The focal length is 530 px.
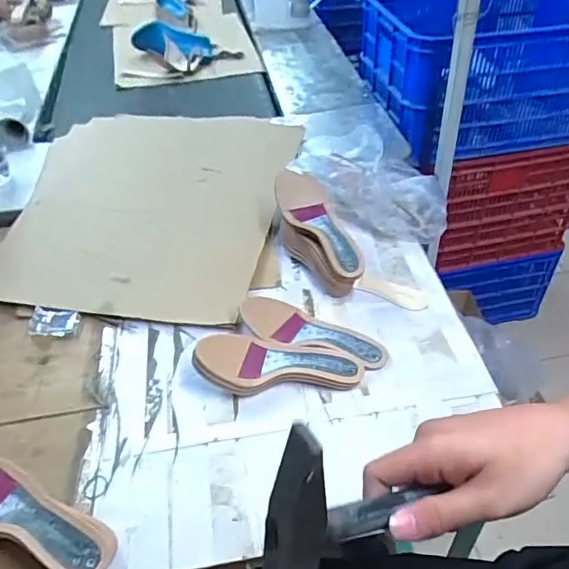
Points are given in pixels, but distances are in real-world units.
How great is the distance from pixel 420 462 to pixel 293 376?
0.433 m

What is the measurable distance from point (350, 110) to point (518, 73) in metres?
0.421

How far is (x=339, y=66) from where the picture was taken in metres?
1.692

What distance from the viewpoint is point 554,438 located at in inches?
12.37

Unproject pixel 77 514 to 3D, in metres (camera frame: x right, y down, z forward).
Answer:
(-0.237, 0.268, 0.601)

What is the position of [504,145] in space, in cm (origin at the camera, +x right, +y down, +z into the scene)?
(60.0, -36.8, 142.8)

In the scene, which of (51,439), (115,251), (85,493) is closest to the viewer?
(85,493)

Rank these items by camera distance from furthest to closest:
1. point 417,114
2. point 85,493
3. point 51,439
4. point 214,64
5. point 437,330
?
point 214,64
point 417,114
point 437,330
point 51,439
point 85,493

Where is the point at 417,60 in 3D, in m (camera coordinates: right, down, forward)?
(0.306, -0.497, 1.224)

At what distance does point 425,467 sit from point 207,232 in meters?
0.750

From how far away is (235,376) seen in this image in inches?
28.71

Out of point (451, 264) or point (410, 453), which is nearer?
point (410, 453)

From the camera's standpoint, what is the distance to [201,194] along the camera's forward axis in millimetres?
999

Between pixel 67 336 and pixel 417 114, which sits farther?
pixel 417 114

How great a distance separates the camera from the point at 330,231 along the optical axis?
906 millimetres

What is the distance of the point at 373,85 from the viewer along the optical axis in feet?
4.965

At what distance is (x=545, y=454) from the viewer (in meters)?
0.307

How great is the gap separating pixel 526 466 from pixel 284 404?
18.04 inches

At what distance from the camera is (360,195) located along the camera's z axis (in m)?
0.988

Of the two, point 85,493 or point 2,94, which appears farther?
point 2,94

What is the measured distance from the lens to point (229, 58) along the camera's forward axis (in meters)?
1.803

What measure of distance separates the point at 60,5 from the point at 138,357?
2.134 meters

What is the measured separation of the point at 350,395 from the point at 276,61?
4.341 ft
